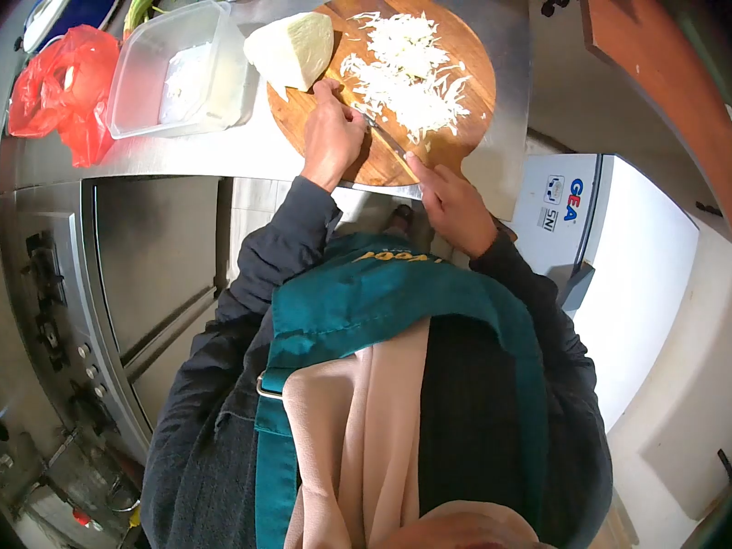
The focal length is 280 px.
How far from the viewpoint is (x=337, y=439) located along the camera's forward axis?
0.434 ft

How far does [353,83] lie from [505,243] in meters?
0.28

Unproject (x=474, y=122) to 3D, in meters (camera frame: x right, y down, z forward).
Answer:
(0.149, -0.206, 0.324)

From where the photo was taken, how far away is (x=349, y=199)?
1.22m

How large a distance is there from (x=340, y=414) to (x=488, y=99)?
16.00 inches

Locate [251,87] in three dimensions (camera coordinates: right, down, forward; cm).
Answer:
(-16.6, -27.4, 32.1)

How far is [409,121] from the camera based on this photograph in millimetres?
320

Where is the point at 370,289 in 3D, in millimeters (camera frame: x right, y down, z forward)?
(4, 12, 231)

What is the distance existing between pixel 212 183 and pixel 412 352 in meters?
1.13

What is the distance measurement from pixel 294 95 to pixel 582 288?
0.57m

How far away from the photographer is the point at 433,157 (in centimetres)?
34.4

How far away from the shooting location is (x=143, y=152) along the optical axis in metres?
0.34

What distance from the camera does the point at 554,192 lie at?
0.54 meters

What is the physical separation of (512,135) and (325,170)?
0.949 feet

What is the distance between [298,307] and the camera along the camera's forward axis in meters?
0.22

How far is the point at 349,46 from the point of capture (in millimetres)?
292

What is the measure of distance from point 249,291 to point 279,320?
0.309 ft

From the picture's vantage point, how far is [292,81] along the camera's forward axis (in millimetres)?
303
